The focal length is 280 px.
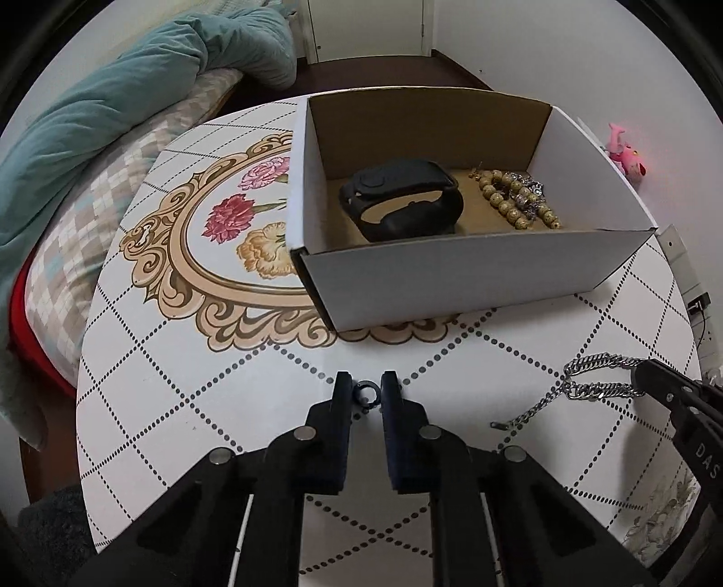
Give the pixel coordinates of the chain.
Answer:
[595, 390]

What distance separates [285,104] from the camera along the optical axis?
0.848ft

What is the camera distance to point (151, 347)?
0.144 meters

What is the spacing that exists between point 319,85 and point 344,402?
1.736 m

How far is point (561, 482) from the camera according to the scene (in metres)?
0.099

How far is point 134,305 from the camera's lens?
158 millimetres

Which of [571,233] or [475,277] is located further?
[475,277]

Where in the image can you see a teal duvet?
(112, 103)

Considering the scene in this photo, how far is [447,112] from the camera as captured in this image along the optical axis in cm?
14.2

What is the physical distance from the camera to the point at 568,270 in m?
0.109

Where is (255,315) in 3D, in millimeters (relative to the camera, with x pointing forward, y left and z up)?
(149, 62, -5)

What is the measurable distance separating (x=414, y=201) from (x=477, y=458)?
0.509 ft

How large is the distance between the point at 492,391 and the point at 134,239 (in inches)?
11.96

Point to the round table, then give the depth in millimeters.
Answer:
(180, 405), 128 millimeters

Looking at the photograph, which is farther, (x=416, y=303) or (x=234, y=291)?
(x=234, y=291)

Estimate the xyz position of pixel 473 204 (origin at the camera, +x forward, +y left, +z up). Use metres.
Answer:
(0.172, -0.076, 0.071)

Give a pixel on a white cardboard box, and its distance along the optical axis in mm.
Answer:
(451, 275), 101 mm

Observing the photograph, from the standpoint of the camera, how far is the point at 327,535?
10.0cm

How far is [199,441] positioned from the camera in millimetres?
120

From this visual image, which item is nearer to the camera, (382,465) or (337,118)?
(382,465)

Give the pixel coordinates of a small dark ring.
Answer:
[366, 392]

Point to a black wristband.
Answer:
(401, 198)

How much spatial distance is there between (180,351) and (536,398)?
0.207 meters
